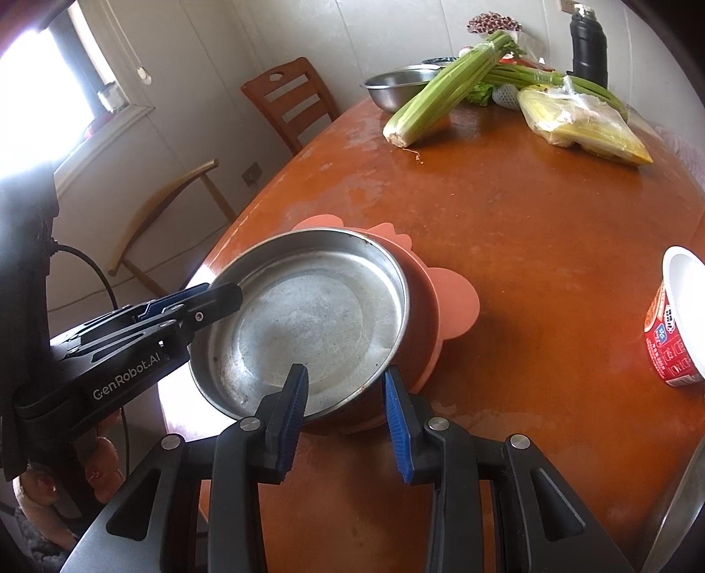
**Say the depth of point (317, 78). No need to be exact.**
0.90 meters

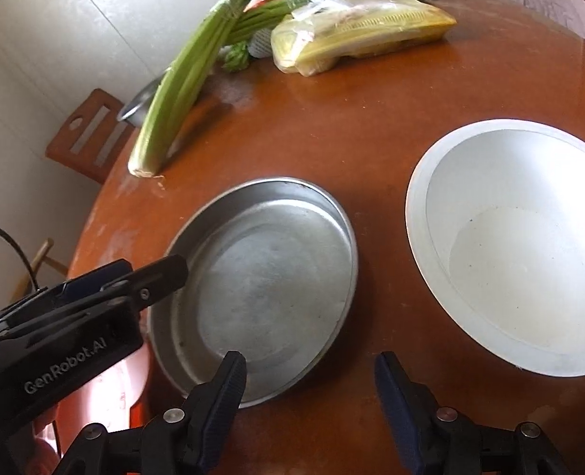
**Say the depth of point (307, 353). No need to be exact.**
0.14 meters

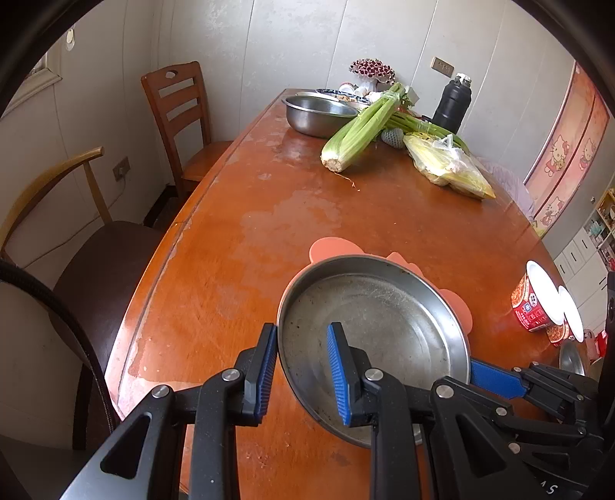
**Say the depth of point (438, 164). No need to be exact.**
0.37 meters

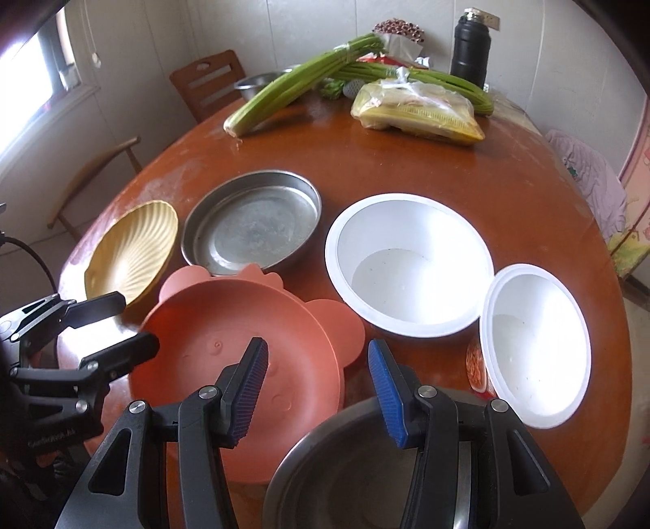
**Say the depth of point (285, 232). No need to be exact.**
0.23 meters

